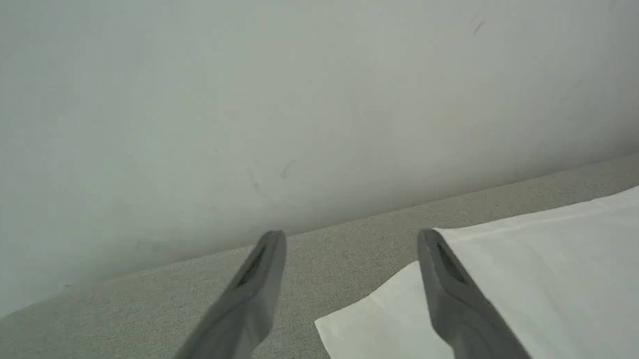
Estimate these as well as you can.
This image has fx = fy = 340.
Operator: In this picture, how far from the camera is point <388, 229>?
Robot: 33.1 centimetres
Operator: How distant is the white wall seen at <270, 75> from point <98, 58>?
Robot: 12.2 centimetres
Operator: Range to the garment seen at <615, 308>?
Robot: 22.0 centimetres
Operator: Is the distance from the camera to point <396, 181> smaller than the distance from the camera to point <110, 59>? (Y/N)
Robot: N
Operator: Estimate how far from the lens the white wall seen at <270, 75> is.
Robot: 29.1 centimetres
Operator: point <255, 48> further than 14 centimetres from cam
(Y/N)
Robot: Y
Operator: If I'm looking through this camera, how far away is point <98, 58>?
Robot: 26.6 centimetres
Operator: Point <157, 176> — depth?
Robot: 35.5 centimetres
